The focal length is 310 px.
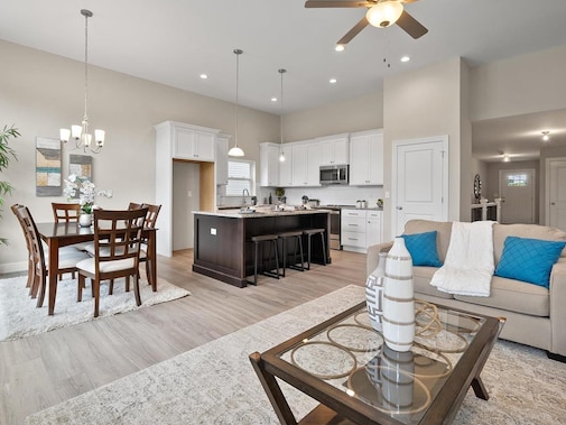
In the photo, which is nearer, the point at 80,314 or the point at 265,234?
the point at 80,314

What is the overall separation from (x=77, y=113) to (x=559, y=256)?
21.2 ft

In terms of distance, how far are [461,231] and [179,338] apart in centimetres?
274

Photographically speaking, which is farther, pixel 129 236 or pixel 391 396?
pixel 129 236

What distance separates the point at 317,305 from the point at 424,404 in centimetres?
220

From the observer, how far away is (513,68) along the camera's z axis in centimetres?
461

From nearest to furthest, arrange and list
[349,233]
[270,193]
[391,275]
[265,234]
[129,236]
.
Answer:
[391,275] < [129,236] < [265,234] < [349,233] < [270,193]

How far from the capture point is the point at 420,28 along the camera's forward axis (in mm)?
2807

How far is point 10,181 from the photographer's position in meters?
4.51

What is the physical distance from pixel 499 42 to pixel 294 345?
5021mm

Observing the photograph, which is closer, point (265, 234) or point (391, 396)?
point (391, 396)

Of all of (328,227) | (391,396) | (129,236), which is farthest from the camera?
(328,227)

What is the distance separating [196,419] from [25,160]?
4847mm

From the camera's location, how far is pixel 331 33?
13.2ft

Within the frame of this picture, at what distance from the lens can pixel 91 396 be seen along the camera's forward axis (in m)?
1.83

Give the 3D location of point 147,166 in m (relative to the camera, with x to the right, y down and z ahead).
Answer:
(-2.56, -0.88, 5.88)

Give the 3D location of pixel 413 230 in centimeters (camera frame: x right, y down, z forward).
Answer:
(143, 19, 333)

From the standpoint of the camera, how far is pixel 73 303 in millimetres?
3266

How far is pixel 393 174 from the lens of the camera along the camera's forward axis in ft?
17.8

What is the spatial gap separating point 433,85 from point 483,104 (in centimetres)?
92

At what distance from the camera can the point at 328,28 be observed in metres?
3.91

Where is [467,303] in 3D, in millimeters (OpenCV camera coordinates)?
(1507, 735, 2476)

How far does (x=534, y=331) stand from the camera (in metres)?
2.19
